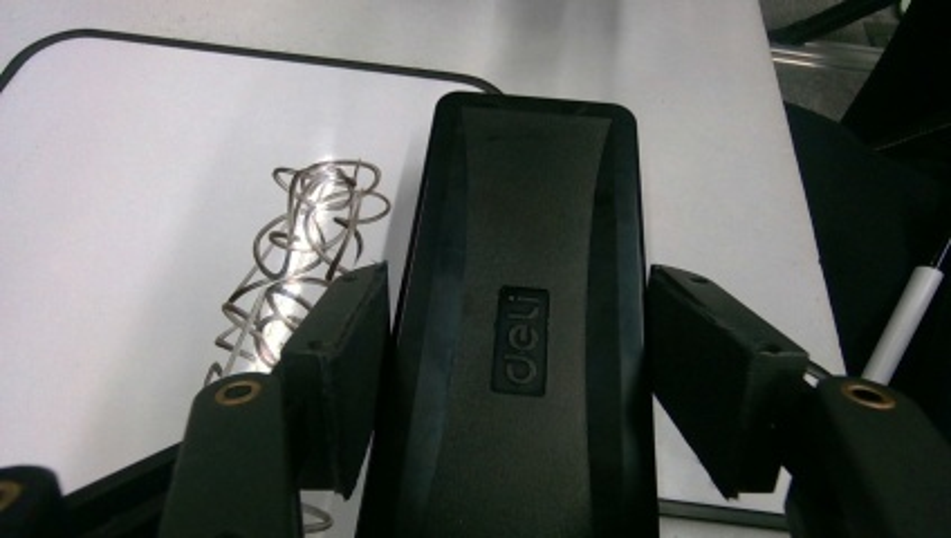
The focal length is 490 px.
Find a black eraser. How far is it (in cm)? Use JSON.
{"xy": [521, 326], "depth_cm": 8.3}
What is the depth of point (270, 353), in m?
0.118
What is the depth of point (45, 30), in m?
0.168
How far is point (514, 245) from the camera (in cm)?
9.0
